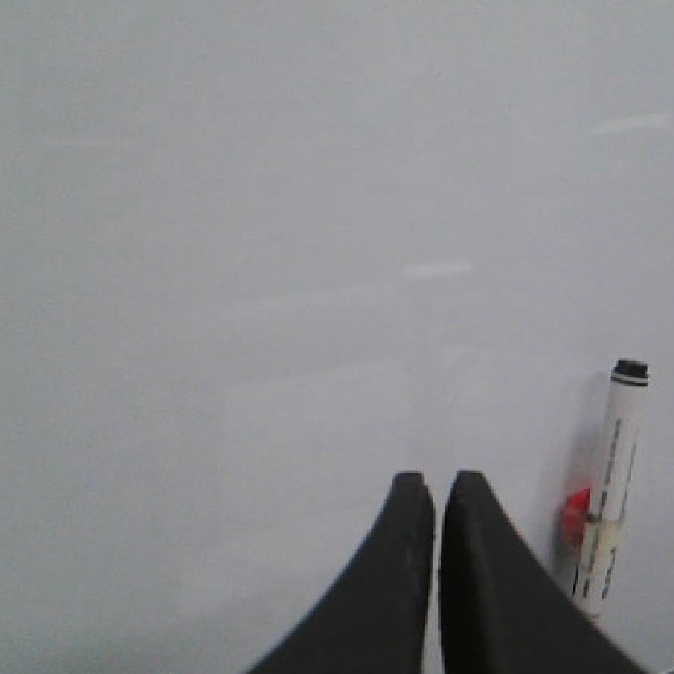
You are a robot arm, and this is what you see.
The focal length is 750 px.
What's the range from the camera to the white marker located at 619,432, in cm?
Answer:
about 31.4 cm
